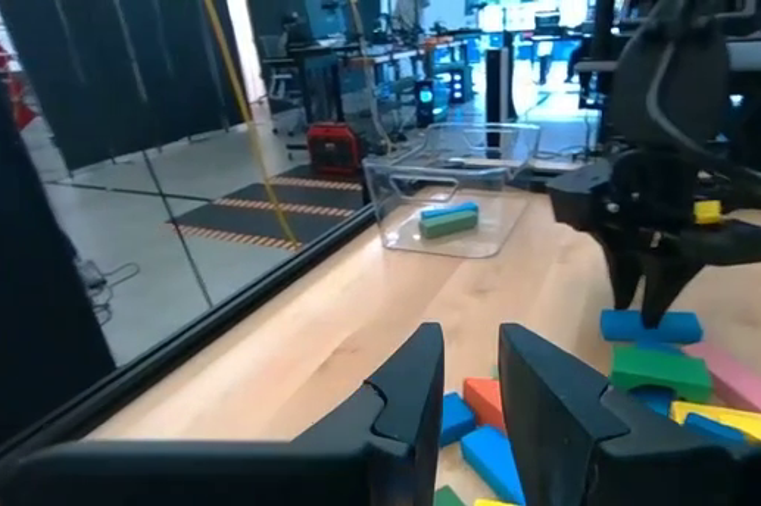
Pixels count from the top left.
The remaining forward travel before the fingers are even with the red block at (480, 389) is 168 mm.
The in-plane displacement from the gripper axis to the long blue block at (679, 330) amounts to 189 mm right and 115 mm down.
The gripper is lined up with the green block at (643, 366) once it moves 135 mm right and 113 mm down.
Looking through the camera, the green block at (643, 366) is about 315 mm away.
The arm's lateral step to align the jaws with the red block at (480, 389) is 26 mm right.
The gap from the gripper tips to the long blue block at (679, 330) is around 324 mm.
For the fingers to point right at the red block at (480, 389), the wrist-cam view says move down.
